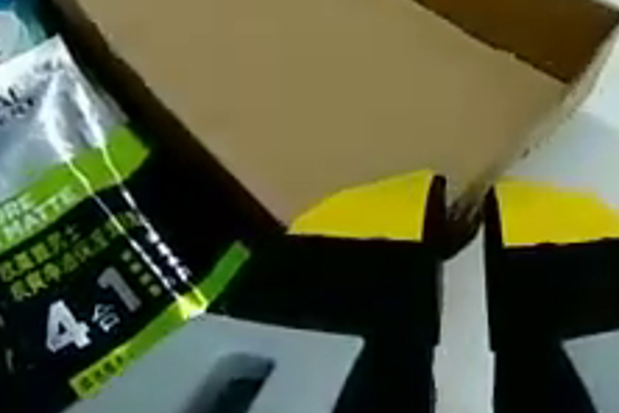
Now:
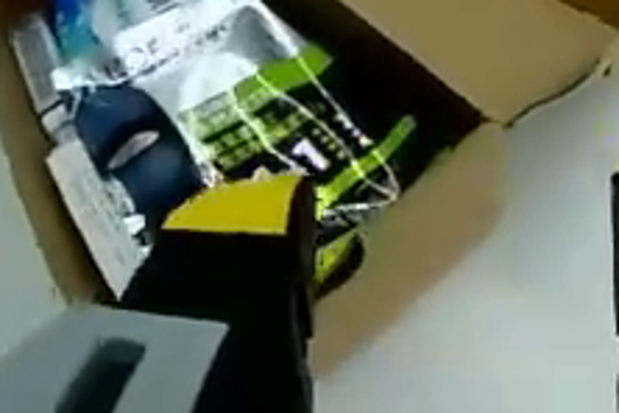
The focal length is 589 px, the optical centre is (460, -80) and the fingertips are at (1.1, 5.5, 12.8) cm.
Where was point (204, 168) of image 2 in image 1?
out of view
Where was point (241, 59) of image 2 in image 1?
[50, 145]
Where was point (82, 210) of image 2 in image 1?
out of view
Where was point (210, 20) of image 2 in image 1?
[19, 92]
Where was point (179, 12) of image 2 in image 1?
out of view
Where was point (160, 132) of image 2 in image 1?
out of view
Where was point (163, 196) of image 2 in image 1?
out of view
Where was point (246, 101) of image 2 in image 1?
[45, 207]
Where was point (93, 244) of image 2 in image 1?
out of view
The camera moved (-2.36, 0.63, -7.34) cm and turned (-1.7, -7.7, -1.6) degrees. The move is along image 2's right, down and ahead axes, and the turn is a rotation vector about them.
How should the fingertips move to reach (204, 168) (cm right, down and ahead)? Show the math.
Match in image 1: out of view, so can't triangulate
Estimated depth: about 19.5 cm
Right of the camera: about -9.8 cm
Down from the camera: about 9.4 cm
From the fingertips = (right, down, depth) - fingertips = (-9.8, 9.4, 19.5) - (1.1, 5.5, 12.8) = (-10.9, 3.9, 6.7) cm
Would closing now pinch that exact spot? no
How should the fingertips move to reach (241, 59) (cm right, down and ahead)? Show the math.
Match in image 1: (50, 145)
Lens distortion: too large to triangulate
Estimated depth: about 24.7 cm
Right of the camera: about -9.9 cm
Down from the camera: about 6.3 cm
From the fingertips = (right, down, depth) - fingertips = (-9.9, 6.3, 24.7) - (1.1, 5.5, 12.8) = (-11.0, 0.8, 11.9) cm
Would closing now pinch that exact spot? no
